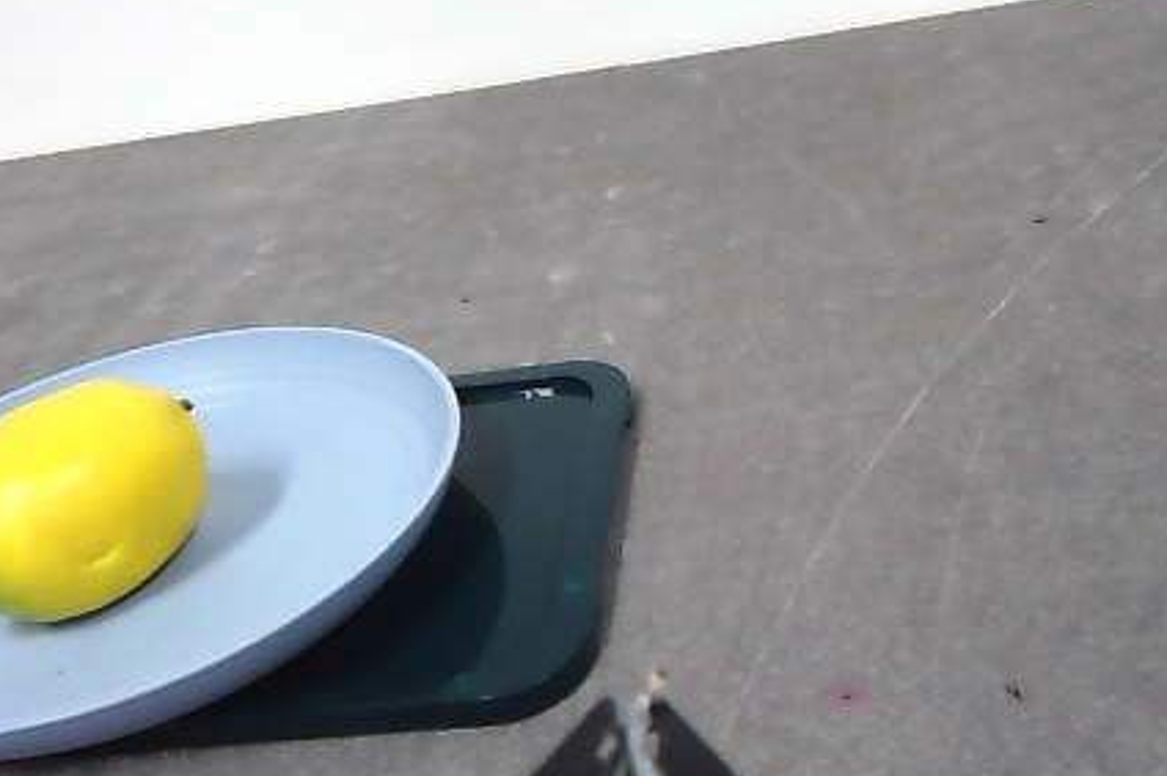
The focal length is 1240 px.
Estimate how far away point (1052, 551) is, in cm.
31.4
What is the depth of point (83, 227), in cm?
63.9
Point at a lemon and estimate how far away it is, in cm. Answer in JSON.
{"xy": [72, 496], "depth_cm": 32.1}
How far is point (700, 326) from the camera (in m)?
0.444
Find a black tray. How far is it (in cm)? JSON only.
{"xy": [483, 631], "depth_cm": 31.9}
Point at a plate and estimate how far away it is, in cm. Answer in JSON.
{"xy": [328, 425], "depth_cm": 40.1}
